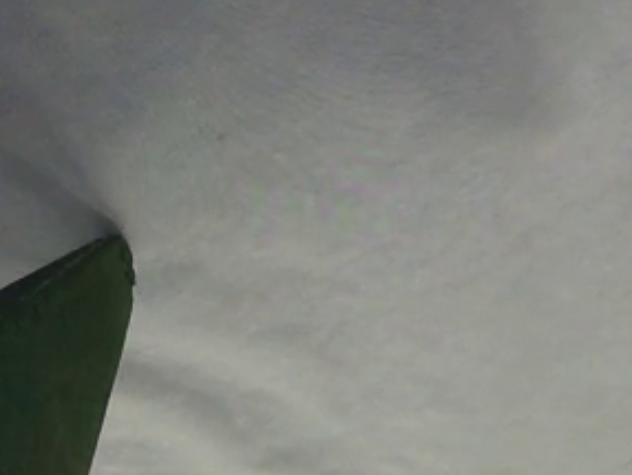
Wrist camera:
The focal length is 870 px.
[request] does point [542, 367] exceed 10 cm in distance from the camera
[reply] Yes.
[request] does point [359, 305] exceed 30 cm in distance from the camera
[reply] No.
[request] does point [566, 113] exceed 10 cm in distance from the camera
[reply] Yes.
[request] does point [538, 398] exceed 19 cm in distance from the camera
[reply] Yes.
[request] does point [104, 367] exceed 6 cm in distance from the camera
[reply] Yes.
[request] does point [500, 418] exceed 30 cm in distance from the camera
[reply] No.
